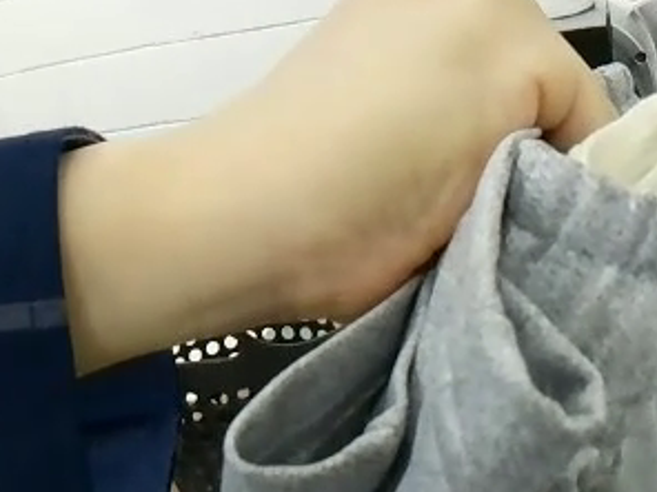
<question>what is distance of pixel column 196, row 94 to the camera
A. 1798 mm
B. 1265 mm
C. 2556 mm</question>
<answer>A. 1798 mm</answer>
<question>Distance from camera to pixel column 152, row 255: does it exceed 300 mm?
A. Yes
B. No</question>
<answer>B. No</answer>
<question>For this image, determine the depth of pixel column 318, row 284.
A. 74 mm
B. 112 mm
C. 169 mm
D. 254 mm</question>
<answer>C. 169 mm</answer>
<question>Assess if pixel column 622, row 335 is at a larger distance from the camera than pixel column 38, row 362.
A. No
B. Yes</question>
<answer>A. No</answer>
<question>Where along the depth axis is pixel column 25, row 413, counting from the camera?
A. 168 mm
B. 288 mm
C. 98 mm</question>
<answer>A. 168 mm</answer>
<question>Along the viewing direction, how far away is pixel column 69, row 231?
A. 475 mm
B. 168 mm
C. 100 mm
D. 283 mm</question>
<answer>B. 168 mm</answer>
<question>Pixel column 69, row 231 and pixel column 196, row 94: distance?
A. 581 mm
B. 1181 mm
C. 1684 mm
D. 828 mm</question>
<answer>C. 1684 mm</answer>
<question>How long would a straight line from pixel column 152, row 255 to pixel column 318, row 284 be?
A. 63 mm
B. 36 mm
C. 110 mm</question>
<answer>B. 36 mm</answer>
